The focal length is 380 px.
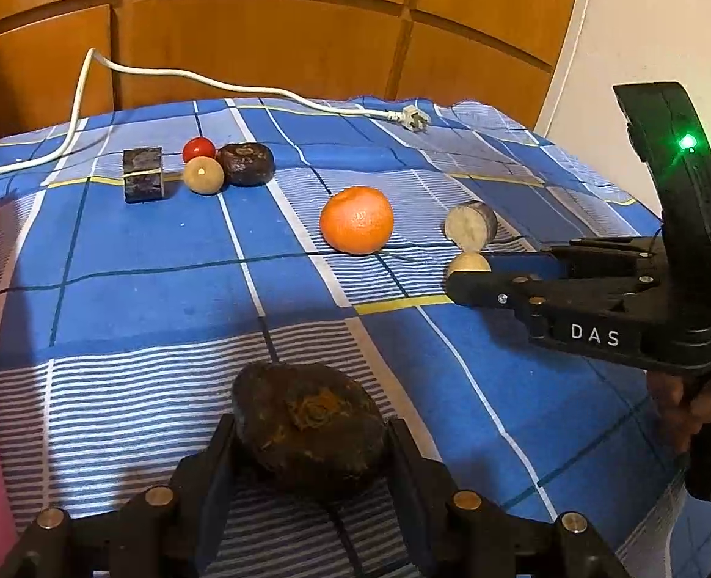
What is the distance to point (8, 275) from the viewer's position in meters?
0.135

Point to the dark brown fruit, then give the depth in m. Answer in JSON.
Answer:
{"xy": [312, 439], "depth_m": 0.096}

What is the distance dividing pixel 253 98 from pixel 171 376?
14.80 inches

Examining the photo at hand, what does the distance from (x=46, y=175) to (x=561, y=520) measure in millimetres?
359

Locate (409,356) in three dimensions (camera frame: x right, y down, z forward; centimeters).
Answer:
(2.4, 2.9, 16.2)

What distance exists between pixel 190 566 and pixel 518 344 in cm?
17.9

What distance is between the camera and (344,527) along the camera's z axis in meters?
0.098

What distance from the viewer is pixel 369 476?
0.323 feet

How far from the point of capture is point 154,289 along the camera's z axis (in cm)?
15.7

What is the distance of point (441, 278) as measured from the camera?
21.6cm

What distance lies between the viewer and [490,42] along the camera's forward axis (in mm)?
523

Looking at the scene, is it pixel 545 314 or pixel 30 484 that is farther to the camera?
pixel 545 314

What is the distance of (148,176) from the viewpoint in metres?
0.197

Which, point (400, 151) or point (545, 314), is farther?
point (400, 151)

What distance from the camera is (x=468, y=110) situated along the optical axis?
1.904ft

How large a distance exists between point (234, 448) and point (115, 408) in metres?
0.050

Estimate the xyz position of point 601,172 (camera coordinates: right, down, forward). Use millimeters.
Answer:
(491, -240, 606)

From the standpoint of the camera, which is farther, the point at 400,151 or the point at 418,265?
the point at 400,151
